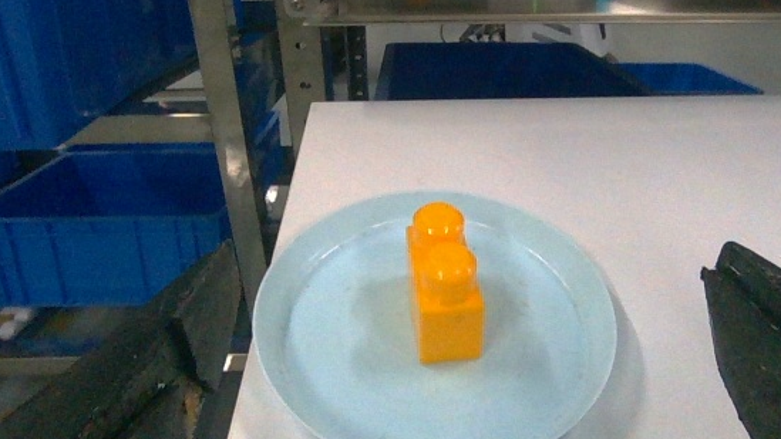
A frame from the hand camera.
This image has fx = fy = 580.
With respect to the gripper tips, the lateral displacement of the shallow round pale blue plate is 0.050 meters to the left.
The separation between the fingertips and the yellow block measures 0.165 meters.
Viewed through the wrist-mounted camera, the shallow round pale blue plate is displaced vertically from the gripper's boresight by 0.160 meters down.
